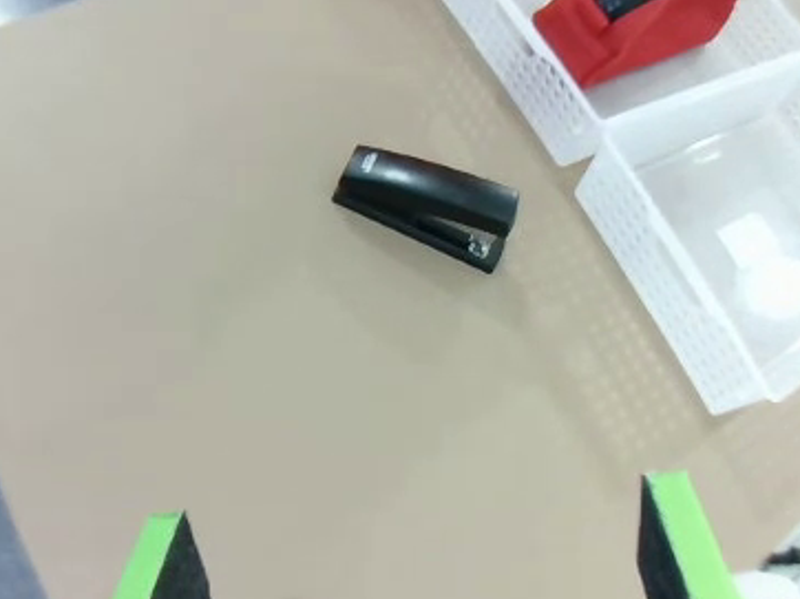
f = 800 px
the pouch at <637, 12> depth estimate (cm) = 54
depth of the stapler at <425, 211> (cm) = 50
